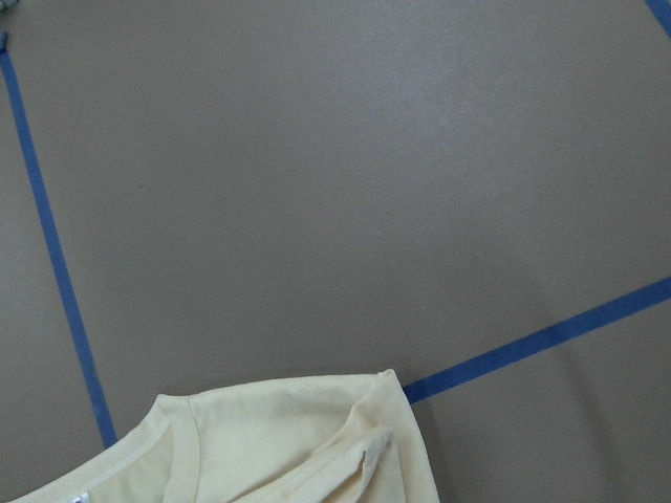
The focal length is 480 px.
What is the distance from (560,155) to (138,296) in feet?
0.877

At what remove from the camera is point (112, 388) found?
30.6 cm

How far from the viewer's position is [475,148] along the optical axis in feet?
0.914

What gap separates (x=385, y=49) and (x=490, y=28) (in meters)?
0.063

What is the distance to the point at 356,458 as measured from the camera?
0.250 meters

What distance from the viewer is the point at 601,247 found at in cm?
25.5

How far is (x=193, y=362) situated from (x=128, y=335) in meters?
0.049

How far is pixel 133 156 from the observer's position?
0.330m

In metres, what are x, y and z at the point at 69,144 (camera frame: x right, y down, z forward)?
(-0.190, -0.075, 0.344)

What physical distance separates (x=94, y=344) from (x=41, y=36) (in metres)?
0.240

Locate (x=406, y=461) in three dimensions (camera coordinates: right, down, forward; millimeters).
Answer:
(37, 113, 258)

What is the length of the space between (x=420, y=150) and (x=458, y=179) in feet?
0.094

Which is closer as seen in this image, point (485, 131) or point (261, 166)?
point (485, 131)

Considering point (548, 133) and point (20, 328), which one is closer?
point (548, 133)

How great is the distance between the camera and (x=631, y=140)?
260mm

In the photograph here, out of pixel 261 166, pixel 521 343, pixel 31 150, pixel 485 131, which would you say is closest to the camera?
pixel 521 343

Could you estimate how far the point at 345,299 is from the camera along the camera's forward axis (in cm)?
28.1

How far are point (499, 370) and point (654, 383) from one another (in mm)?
73

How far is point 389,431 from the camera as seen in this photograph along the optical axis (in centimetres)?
25.8

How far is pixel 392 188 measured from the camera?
286mm

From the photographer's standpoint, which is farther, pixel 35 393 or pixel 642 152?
pixel 35 393

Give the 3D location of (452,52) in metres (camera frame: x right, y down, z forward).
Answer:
(0.069, -0.119, 0.291)

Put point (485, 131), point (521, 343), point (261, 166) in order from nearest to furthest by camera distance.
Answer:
point (521, 343)
point (485, 131)
point (261, 166)
